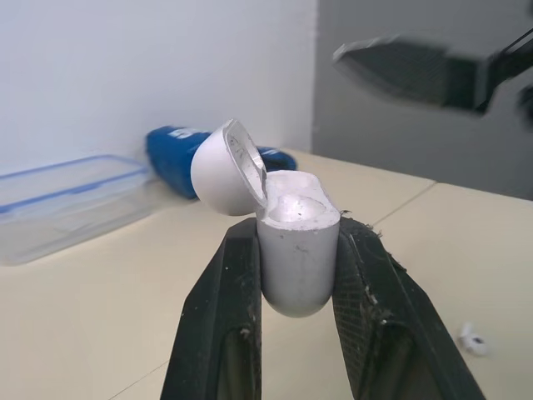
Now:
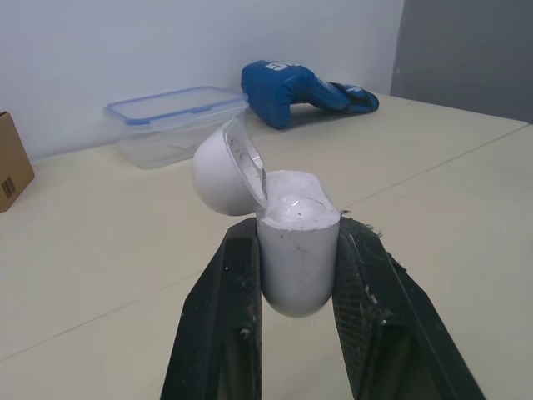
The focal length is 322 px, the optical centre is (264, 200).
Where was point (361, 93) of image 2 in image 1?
[278, 156]
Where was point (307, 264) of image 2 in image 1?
moved
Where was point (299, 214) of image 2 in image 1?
moved
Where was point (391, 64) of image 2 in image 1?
[304, 125]
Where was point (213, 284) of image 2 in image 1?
on the gripper
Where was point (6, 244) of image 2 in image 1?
out of view
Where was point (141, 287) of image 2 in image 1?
out of view
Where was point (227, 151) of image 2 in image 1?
moved
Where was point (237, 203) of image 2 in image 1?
moved
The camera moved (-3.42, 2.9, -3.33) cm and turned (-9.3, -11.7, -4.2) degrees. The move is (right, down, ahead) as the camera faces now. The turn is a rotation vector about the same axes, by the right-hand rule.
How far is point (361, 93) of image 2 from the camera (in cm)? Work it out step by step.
Match in image 1: (278, 156)
Lens distortion: small
With the camera's turn undone = (278, 156) rotated by (9.3, 11.7, 4.2) degrees = (353, 102)
Disparity in y = 102 - 93 = 9 px, too small to triangulate
Estimated depth: about 67.4 cm
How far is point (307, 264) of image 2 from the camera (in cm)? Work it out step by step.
Match in image 1: it moved, so can't triangulate
Estimated depth: about 7.6 cm
